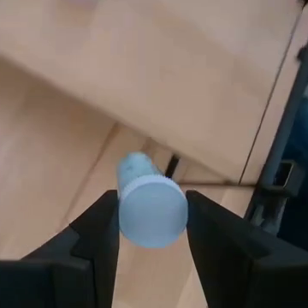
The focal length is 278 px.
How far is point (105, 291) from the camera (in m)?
0.075
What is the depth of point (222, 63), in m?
0.232
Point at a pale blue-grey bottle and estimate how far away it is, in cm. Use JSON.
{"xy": [149, 205], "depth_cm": 9.3}
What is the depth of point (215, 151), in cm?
22.0
